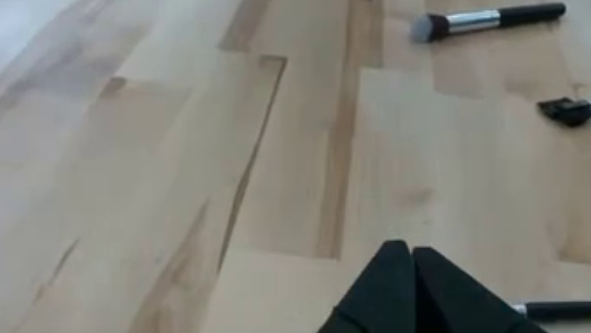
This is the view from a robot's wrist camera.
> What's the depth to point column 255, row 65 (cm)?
Approx. 33.2 cm
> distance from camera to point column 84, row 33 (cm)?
Approx. 35.1 cm
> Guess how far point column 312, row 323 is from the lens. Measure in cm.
Approx. 19.5 cm
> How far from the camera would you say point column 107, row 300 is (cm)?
Approx. 20.2 cm
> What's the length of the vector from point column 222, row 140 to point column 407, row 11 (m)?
Approx. 0.201 m
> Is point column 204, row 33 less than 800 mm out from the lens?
Yes
